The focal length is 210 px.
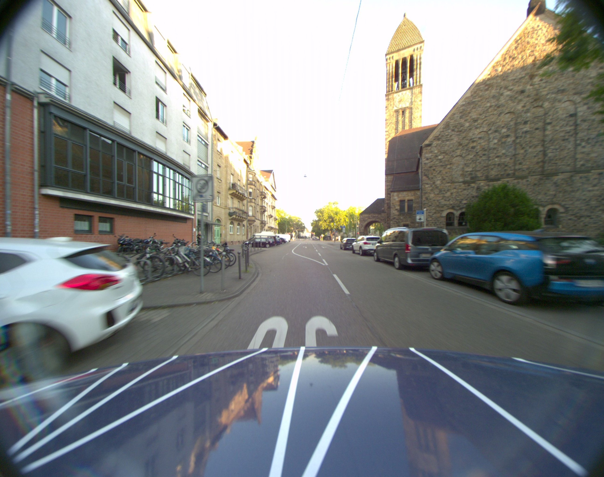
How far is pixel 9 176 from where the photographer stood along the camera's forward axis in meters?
8.53

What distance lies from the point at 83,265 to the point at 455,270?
7.94 metres

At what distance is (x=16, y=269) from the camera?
2.23 meters

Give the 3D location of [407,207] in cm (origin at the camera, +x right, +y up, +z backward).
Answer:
(1184, 381, -2409)

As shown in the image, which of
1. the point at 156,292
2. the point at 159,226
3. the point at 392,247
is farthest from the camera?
the point at 159,226

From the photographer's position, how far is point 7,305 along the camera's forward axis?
210cm

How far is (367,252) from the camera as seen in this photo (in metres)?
15.8

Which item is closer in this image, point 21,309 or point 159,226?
point 21,309

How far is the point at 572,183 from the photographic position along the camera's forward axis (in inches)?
660

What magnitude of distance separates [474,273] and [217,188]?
6786mm

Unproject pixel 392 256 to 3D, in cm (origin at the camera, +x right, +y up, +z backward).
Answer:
(415, -70, -981)

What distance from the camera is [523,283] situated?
4.13m

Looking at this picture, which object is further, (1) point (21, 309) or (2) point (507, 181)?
(2) point (507, 181)

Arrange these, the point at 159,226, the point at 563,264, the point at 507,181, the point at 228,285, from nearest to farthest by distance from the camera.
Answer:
1. the point at 563,264
2. the point at 228,285
3. the point at 159,226
4. the point at 507,181

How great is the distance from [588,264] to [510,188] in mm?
18405

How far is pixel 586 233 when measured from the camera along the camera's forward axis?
54.1ft

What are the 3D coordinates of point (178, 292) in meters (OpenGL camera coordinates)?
(-3.46, -1.44, -5.91)

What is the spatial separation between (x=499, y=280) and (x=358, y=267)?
647 centimetres

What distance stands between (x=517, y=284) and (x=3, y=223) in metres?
16.8

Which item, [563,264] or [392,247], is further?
[392,247]

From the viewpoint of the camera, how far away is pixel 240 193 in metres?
32.8

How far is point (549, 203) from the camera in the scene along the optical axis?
1742 centimetres

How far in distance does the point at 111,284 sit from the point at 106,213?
13.6 metres
